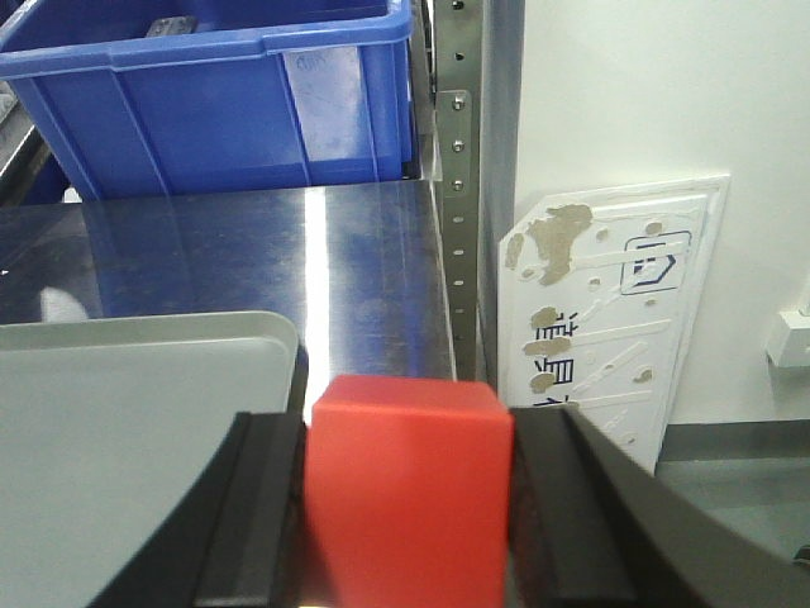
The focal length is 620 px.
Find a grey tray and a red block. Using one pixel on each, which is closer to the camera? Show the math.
Grey tray: at (119, 408), depth ≈ 39.6 cm
Red block: at (409, 456), depth ≈ 9.5 cm
Comparison: 9.5 < 39.6
Answer: red block
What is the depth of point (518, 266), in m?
0.881
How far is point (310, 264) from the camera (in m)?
0.515
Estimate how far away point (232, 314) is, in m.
0.436
